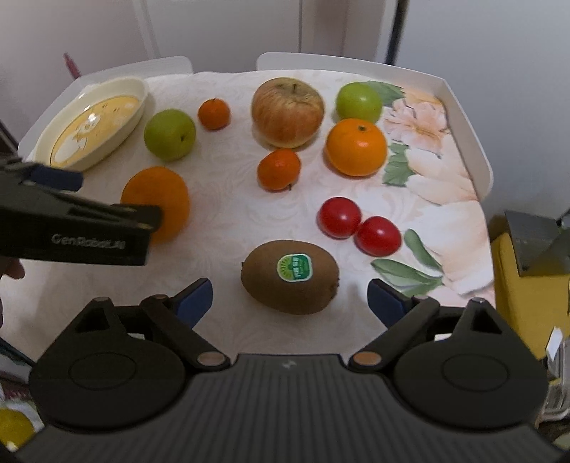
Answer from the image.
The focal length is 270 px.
width (the kiwi seen at (x=294, y=277)) - 6.4 centimetres.
3D distance between the cream plate seen at (x=98, y=121) and the smaller green apple seen at (x=171, y=130) - 19.6 centimetres.
the cream plate seen at (x=98, y=121) distance to camera - 29.9 centimetres.
